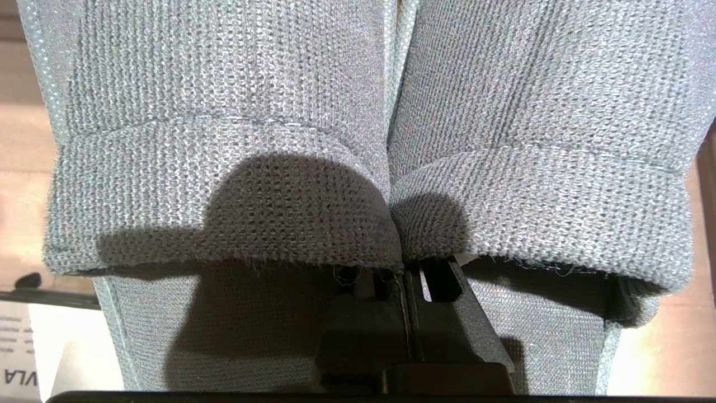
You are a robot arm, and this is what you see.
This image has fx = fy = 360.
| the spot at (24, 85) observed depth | 65.7 cm. |
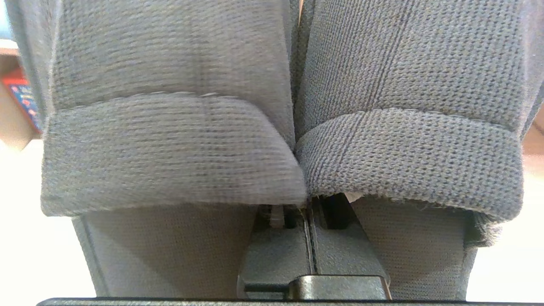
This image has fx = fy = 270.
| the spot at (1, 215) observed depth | 74.5 cm. |
